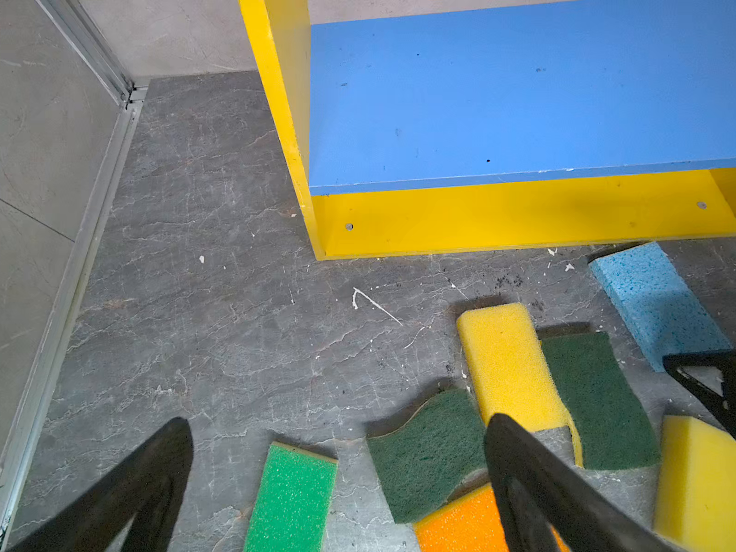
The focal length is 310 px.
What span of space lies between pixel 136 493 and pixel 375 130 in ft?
0.889

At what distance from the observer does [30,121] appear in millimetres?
370

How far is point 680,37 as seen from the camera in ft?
1.028

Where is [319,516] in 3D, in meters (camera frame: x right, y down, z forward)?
(-0.045, 0.201, 0.284)

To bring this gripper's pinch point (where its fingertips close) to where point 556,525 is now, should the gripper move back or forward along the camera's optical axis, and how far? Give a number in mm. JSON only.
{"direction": "back", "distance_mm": 22}

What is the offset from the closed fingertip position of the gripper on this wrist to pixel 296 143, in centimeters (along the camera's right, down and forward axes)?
(-3.9, -13.2, 10.9)

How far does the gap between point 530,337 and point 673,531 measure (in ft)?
0.557

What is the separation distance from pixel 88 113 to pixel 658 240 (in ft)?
2.747

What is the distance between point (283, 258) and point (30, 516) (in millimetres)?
350

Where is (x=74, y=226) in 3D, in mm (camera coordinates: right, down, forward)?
(-460, -73, 438)

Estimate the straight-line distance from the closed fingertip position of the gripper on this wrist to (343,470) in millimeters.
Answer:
254

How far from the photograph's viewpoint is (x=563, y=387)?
1.061 feet

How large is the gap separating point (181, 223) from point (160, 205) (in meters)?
0.047

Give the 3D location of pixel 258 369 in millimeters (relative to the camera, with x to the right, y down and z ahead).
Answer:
(-124, 97, 341)

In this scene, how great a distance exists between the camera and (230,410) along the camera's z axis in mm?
326

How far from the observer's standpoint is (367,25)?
0.321 meters

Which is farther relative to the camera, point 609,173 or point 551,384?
point 551,384

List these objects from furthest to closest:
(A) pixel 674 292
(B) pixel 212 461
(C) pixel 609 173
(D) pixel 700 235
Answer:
1. (D) pixel 700 235
2. (A) pixel 674 292
3. (B) pixel 212 461
4. (C) pixel 609 173

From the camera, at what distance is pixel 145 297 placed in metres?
0.365

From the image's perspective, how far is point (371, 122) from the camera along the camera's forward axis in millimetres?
275

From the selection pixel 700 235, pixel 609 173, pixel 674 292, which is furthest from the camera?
pixel 700 235

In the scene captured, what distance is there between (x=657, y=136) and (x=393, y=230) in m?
0.242

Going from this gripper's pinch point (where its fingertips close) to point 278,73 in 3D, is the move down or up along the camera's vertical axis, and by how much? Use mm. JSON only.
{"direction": "up", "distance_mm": 149}

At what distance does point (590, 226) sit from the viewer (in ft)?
1.307

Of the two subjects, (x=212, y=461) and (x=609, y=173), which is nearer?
(x=609, y=173)

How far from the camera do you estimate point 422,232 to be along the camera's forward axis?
0.390 meters
